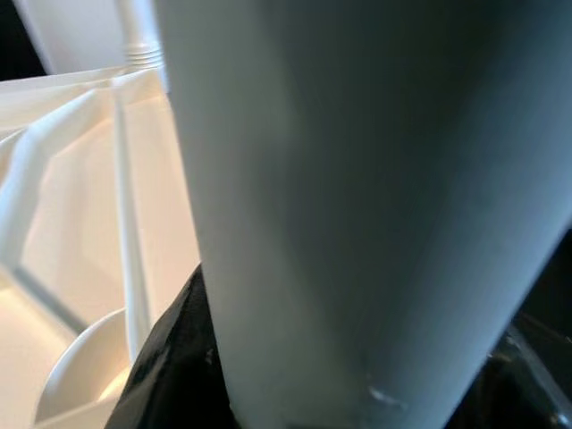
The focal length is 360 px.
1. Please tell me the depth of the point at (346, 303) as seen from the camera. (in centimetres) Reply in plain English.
The camera is separated from the point at (346, 303) by 5.4 cm.
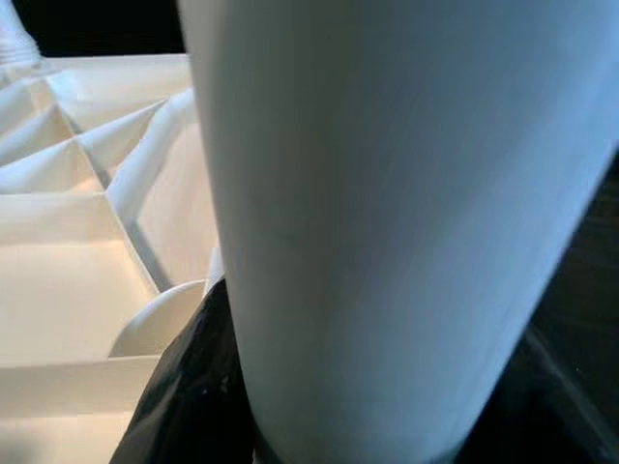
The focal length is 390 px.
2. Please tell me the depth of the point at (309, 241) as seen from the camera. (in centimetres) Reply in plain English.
The camera is separated from the point at (309, 241) by 5.1 cm.
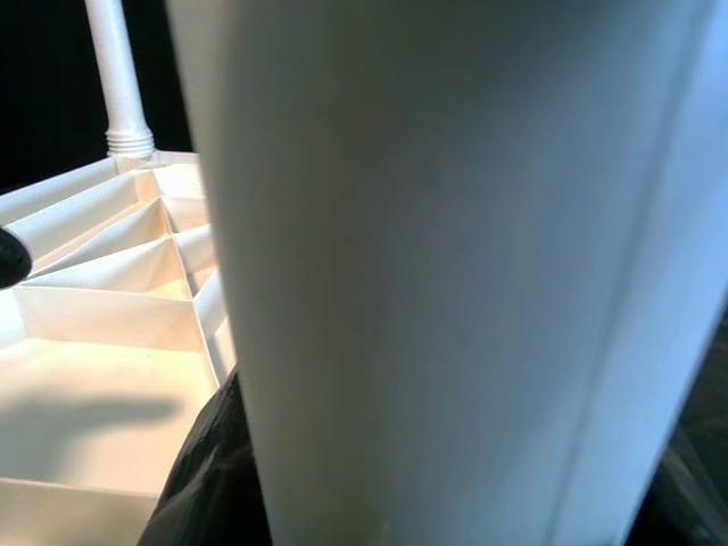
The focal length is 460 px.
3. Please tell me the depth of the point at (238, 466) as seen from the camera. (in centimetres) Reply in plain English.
The camera is separated from the point at (238, 466) by 6.2 cm.
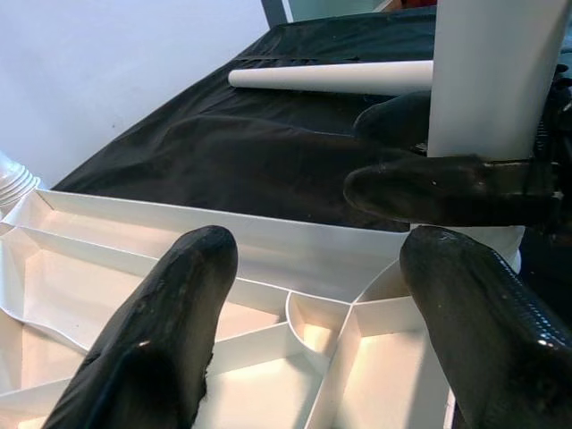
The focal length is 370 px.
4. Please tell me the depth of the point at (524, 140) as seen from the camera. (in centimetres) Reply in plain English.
The camera is separated from the point at (524, 140) by 11.6 cm.
